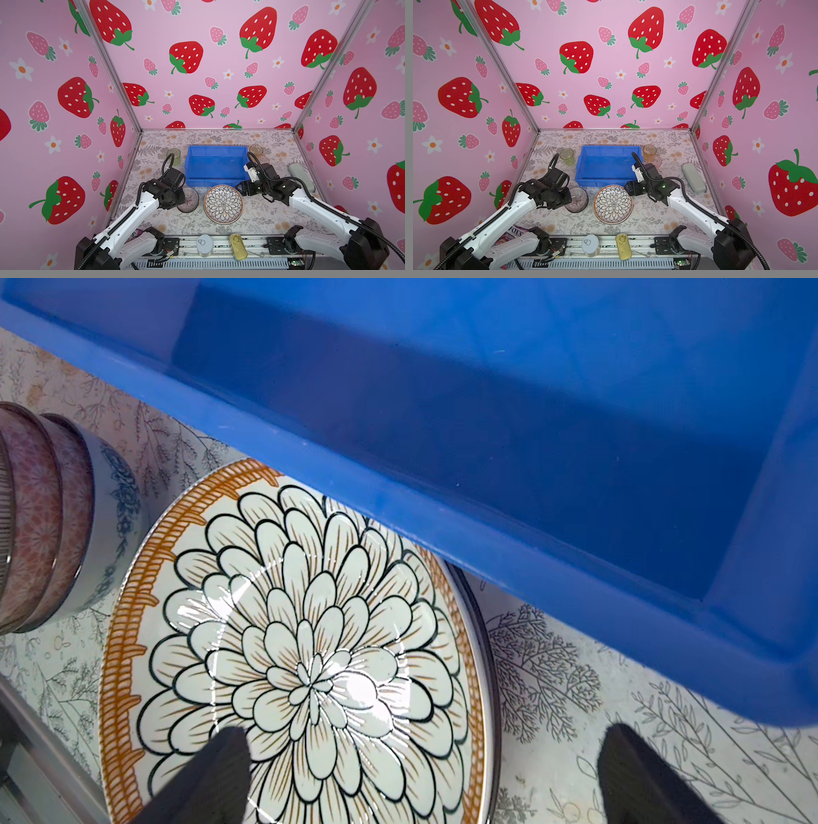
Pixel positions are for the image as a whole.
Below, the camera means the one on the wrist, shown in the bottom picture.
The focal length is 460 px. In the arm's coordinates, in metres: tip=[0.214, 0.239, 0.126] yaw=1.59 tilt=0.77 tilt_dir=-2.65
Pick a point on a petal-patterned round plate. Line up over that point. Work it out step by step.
Petal-patterned round plate: pixel (317, 660)
Where the gripper would land: (527, 669)
Error right in the image ≈ -0.098 m
Error up in the image ≈ 0.001 m
Image right, in the arm's axes = (cos(yaw), sin(yaw)) = (cos(1.59), sin(1.59)) = (-0.019, 1.000)
Image up, in the arm's axes = (-sin(yaw), cos(yaw)) = (-1.000, -0.019)
Move = error right * image right + error up * image up = -0.098 * (-0.019, 1.000) + 0.001 * (-1.000, -0.019) = (0.001, -0.098) m
Target = tip + move = (0.214, 0.239) + (0.001, -0.098) = (0.215, 0.141) m
Distance to move = sqrt(0.001^2 + (-0.098)^2) = 0.098 m
Already lined up (within 0.02 m)? 0.098 >= 0.02, so no
